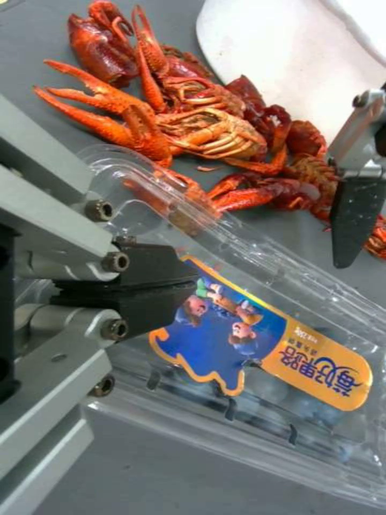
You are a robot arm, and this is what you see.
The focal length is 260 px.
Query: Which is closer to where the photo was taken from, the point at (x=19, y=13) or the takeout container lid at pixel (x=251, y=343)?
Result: the takeout container lid at pixel (x=251, y=343)
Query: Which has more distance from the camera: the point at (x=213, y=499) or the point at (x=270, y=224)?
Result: the point at (x=270, y=224)
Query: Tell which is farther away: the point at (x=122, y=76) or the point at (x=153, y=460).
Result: the point at (x=122, y=76)
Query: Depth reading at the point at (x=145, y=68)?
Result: approx. 18.0 centimeters
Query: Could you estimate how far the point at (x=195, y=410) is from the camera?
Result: approx. 13.8 centimeters
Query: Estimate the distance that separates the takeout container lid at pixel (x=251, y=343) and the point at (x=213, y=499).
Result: approx. 7.7 centimeters
